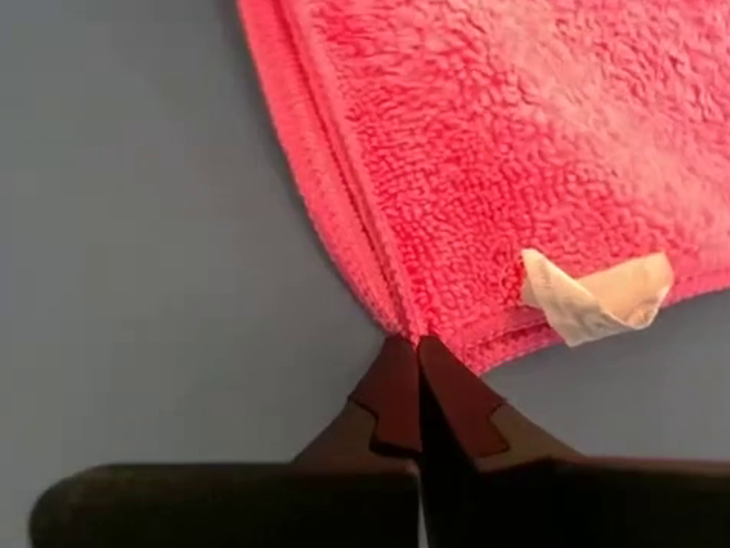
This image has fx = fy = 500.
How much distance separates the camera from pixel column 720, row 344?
about 11.4 centimeters
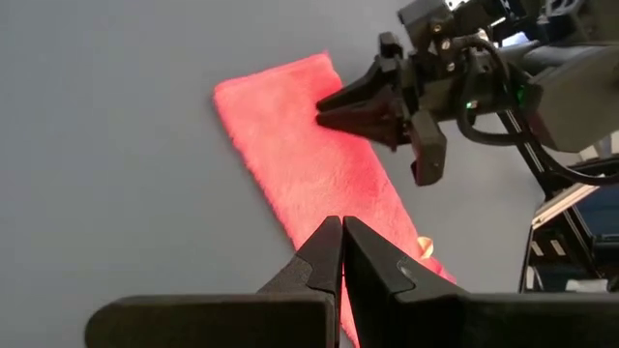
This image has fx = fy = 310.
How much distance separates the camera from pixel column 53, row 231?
about 18.1 centimeters
